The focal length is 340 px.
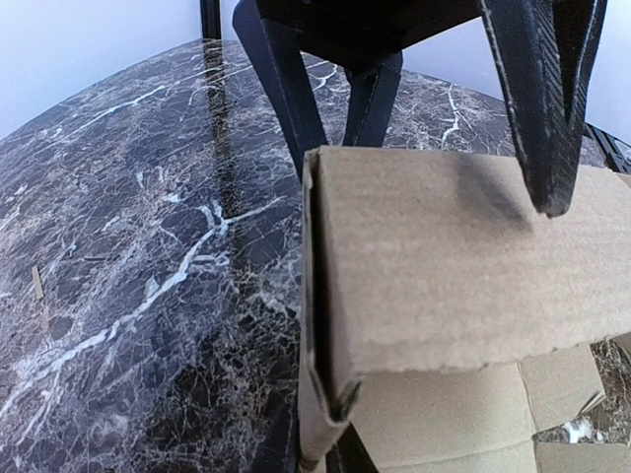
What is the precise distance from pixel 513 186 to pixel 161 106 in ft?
1.166

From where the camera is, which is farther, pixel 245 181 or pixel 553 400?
pixel 245 181

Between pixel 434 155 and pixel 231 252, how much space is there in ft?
0.452

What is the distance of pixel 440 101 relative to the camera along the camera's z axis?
14.35 inches

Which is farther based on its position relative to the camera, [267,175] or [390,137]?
[390,137]

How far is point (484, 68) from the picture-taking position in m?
0.415

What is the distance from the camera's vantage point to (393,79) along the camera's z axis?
0.118 meters

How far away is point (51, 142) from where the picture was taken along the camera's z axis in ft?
0.924

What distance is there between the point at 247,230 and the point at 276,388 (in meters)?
0.099

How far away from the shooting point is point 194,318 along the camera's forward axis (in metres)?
0.159

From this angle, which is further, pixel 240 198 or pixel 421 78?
pixel 421 78

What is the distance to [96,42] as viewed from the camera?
15.51 inches

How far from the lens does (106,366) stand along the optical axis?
13.6 cm

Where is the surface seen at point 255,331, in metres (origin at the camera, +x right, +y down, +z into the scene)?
(-0.025, 0.045, 0.156)

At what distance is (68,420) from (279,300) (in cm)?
12.4

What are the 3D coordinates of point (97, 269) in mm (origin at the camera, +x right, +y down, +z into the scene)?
(-126, 19, 175)

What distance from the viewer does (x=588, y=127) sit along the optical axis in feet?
1.288

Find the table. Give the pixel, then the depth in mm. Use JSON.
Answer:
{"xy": [119, 247], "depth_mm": 188}

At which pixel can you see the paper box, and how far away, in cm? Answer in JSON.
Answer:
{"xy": [444, 267], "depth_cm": 5.0}
